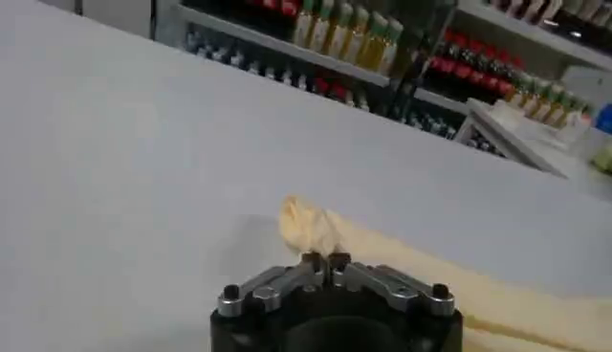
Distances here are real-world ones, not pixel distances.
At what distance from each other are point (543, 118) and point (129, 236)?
174.1cm

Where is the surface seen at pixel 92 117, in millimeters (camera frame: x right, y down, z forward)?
(-214, -63, 312)

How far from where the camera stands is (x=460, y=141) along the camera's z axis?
125.8cm

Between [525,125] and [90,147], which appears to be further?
[525,125]

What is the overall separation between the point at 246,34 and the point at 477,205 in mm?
1066

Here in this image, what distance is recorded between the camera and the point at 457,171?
0.512 m

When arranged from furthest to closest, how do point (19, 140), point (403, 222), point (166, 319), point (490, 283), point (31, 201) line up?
1. point (403, 222)
2. point (490, 283)
3. point (19, 140)
4. point (31, 201)
5. point (166, 319)

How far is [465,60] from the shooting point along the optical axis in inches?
51.36

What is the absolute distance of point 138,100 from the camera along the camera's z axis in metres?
0.367

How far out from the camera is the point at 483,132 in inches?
43.48

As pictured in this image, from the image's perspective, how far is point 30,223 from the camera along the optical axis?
0.651 ft

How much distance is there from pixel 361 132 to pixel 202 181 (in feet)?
0.995

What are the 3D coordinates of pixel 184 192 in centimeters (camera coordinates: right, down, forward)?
(-10.4, 1.1, 26.7)

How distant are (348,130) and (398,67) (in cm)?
90.7

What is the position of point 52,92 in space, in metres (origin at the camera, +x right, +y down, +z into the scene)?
(-0.264, -0.091, 0.324)

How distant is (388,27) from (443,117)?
554 mm

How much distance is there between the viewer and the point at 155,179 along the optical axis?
26.9cm

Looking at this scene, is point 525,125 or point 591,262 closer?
point 591,262

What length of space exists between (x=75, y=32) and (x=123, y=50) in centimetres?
7.6

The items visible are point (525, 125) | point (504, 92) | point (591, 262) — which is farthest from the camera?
point (504, 92)

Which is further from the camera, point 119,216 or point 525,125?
point 525,125

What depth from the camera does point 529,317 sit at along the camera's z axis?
0.903 ft

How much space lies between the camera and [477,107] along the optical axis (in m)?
1.125
